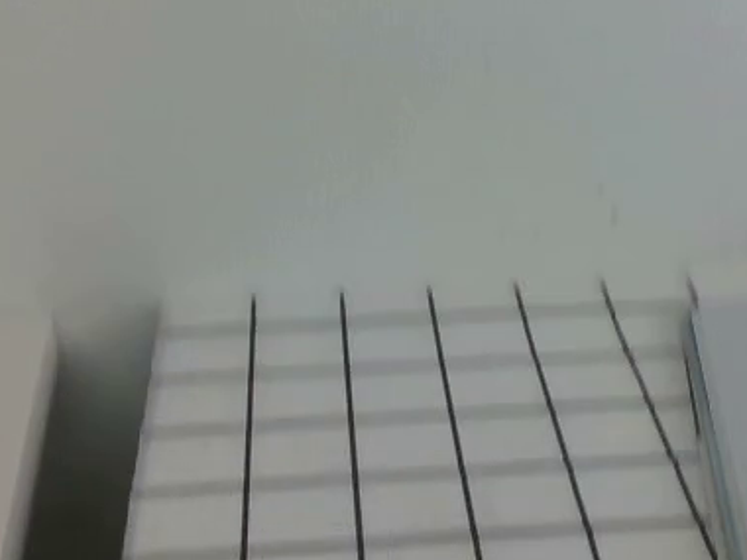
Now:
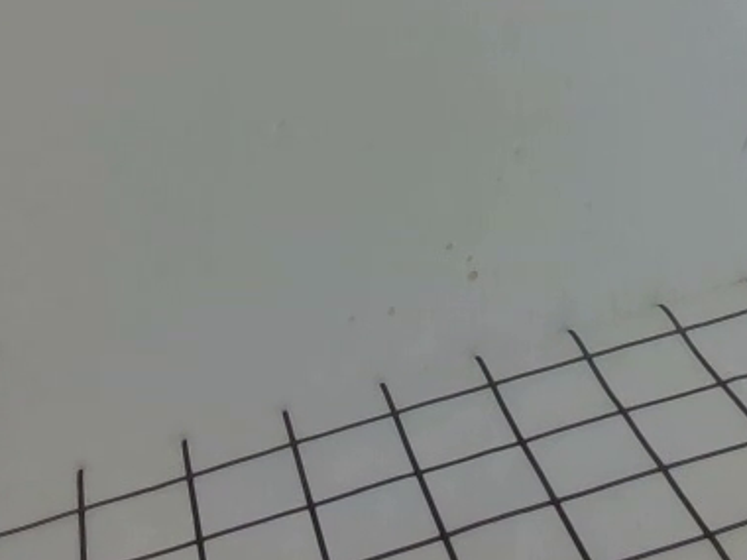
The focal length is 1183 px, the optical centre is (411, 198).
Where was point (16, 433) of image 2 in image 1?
[211, 247]
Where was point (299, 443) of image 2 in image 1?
[438, 310]
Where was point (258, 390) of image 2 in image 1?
[412, 258]
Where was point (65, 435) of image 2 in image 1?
[248, 258]
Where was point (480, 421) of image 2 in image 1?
[597, 326]
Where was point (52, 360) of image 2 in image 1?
[253, 193]
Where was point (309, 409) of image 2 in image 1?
[450, 285]
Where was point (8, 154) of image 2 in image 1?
[263, 13]
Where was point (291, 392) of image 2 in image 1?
[439, 266]
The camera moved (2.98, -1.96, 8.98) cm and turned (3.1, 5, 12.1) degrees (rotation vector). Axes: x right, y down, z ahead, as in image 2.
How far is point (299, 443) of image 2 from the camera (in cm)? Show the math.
In image 1: (438, 310)
Lens distortion: small
With the camera's turn undone = (438, 310) rotated by (-3.1, -5, -12.1) degrees = (365, 377)
Disparity in x = 365 - 299 = 66 px
Pixels from centre = 365 - 411 = -46 px
Depth = (focal length * move right - pixels from centre * move ahead) / disparity = (1183 * 2.98 - (-46) * 8.98) / 66 = (3525.34 - (-413.08)) / 66 = 3938.42 / 66 = 59.7 cm
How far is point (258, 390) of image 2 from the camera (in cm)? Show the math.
In image 1: (412, 258)
Lens distortion: small
With the camera's turn undone = (412, 258) rotated by (-3.1, -5, -12.1) degrees = (328, 332)
Disparity in x = 328 - 258 = 70 px
Pixels from centre = 328 - 411 = -83 px
Depth = (focal length * move right - pixels from centre * move ahead) / disparity = (1183 * 2.98 - (-83) * 8.98) / 70 = (3525.34 - (-745.34)) / 70 = 4270.68 / 70 = 61.0 cm
